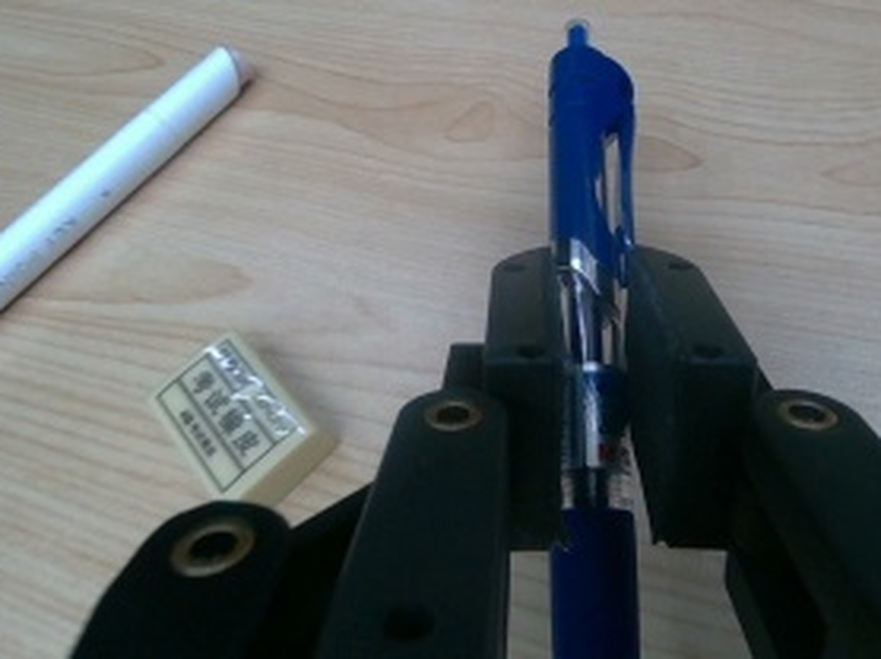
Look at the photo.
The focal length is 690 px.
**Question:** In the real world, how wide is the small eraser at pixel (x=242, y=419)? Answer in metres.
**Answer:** 0.022

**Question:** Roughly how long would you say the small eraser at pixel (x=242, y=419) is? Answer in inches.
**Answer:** 1.3

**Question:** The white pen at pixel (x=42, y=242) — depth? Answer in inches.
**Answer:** 6.6

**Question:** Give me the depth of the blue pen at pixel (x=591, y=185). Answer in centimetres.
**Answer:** 11.0

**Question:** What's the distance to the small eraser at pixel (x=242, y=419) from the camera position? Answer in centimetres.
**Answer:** 13.2

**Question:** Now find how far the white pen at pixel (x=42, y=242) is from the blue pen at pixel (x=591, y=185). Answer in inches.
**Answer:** 5.5

